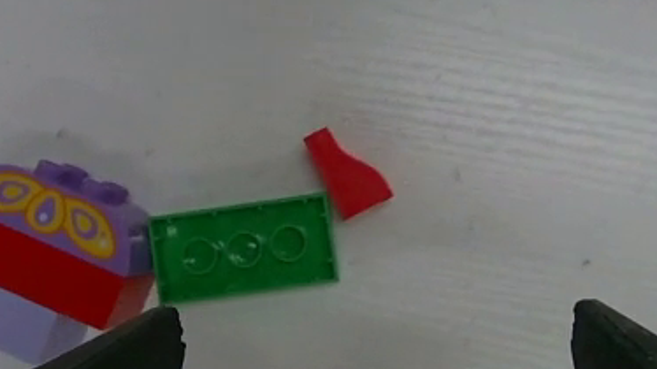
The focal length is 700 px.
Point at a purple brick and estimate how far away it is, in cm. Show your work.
Position in the image: (4, 320)
Edge pixels: (7, 352), (28, 302)
Apparent size = sqrt((28 - 7)**2 + (352 - 302)**2) = 54 px
Actual size ~ 1.8 cm
Depth = focal length * actual size / apparent size = 700 * 1.8 / 54 = 23.3 cm
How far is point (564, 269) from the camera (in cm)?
25.4
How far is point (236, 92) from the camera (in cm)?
25.3
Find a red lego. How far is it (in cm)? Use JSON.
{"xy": [355, 187], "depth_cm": 24.0}
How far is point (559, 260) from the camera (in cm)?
25.4
